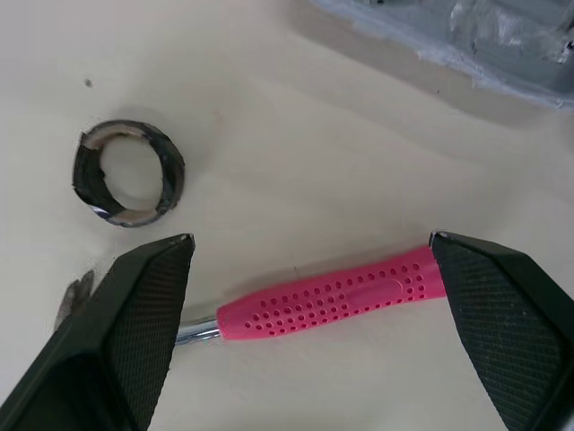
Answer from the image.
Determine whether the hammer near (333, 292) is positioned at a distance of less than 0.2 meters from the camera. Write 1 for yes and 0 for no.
1
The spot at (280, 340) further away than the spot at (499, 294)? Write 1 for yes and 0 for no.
1
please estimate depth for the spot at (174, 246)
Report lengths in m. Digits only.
0.088
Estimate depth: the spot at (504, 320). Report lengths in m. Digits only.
0.070
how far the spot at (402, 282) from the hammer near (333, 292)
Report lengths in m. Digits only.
0.030
